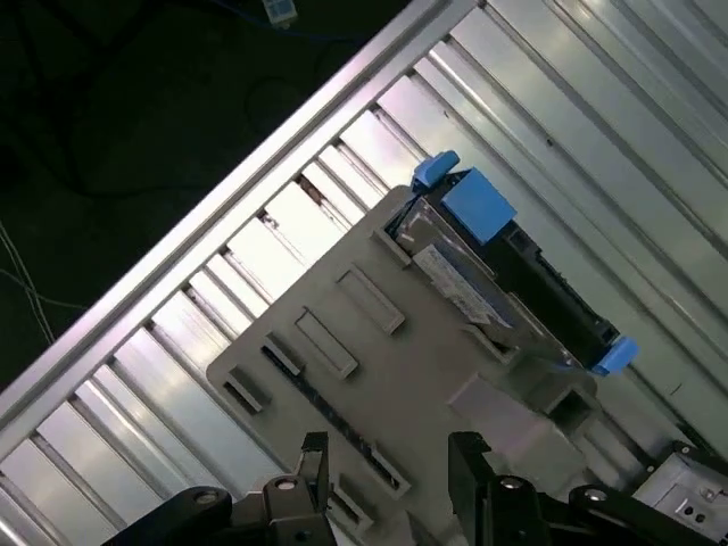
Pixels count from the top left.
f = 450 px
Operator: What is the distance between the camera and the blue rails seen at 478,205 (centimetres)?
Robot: Approximately 18.7 cm.
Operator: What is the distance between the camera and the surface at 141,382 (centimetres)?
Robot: Approximately 33.9 cm.
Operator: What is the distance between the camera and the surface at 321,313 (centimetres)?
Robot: Approximately 33.4 cm.
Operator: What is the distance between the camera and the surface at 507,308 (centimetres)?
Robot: Approximately 20.9 cm.
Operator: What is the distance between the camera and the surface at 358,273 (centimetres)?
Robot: Approximately 32.6 cm.
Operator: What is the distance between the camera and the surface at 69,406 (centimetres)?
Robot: Approximately 33.7 cm.
